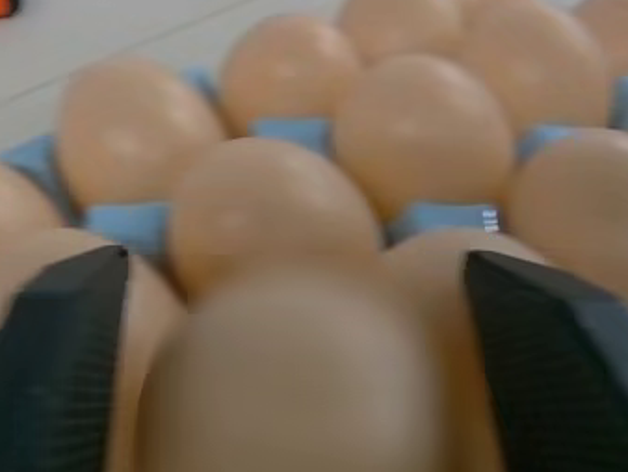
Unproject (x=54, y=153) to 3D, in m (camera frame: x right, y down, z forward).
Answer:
(-0.060, -0.019, 0.166)

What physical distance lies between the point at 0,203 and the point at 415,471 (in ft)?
0.330

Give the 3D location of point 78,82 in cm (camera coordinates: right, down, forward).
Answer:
(-5.6, -3.7, 17.1)

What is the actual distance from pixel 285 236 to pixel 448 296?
3.1 centimetres

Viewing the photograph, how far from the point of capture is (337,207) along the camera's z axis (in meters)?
0.135

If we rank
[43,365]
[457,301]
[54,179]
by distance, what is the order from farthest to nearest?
[54,179] > [457,301] > [43,365]

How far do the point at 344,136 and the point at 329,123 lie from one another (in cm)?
1.5

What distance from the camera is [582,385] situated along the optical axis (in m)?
0.072

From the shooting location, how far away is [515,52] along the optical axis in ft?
0.612

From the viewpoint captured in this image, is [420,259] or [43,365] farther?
[420,259]

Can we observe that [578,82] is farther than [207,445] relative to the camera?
Yes

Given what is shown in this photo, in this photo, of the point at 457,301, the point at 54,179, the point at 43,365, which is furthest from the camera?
the point at 54,179

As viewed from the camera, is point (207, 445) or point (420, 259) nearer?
point (207, 445)

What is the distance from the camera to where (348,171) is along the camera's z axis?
161mm

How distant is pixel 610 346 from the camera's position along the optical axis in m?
0.072

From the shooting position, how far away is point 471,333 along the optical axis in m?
0.100

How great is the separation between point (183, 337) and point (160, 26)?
26.3cm

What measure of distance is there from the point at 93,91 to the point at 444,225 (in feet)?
0.278

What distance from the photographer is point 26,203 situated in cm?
14.7

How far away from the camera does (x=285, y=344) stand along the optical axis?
8.9cm

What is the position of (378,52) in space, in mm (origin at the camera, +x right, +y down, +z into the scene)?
(17, -49, 197)

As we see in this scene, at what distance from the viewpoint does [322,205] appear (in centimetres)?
13.3

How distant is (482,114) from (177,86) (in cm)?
7.1
